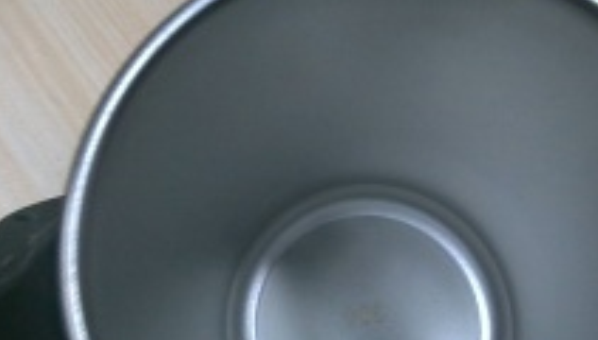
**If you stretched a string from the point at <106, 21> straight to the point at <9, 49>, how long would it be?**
I get 1.3 inches.

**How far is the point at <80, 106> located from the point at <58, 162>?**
The distance is about 0.8 inches.

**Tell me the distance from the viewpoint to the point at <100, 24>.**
That's 8.3 inches.

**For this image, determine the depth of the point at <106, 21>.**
Somewhere near 8.3 inches.

